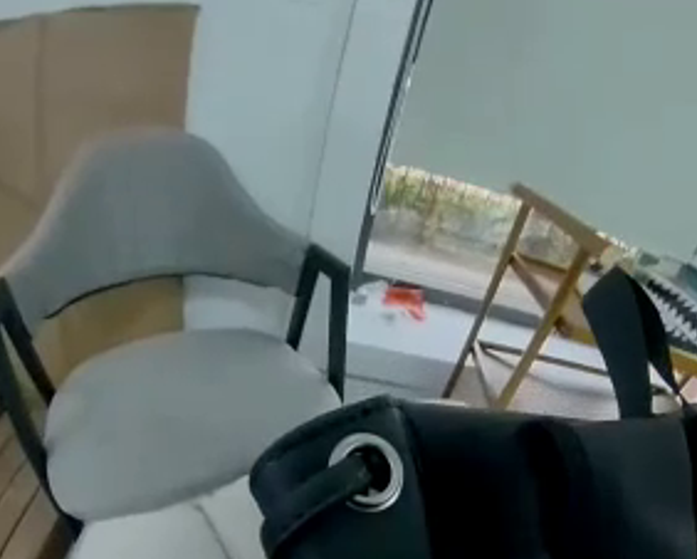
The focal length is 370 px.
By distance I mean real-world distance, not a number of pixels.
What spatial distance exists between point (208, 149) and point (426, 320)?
2.164ft

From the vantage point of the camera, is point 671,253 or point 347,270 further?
point 671,253

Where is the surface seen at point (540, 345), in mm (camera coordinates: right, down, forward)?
(281, 85, 501)

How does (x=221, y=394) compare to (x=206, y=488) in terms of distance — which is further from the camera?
(x=221, y=394)

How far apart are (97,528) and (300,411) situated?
32.3cm

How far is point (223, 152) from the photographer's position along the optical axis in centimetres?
71.1

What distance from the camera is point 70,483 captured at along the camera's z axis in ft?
1.20

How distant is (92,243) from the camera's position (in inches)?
23.55

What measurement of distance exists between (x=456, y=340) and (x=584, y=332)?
498 millimetres

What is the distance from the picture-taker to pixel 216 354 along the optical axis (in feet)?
2.12

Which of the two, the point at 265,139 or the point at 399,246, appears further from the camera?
the point at 399,246

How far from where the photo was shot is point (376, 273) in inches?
43.26

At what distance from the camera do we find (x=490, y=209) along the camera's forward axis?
108.5cm

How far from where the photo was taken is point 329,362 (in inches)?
24.77

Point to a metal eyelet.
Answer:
[367,476]

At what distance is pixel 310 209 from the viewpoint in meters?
0.73

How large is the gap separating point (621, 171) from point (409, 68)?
0.57m

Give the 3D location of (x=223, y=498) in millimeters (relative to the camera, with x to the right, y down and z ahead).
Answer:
(-166, 265, 406)
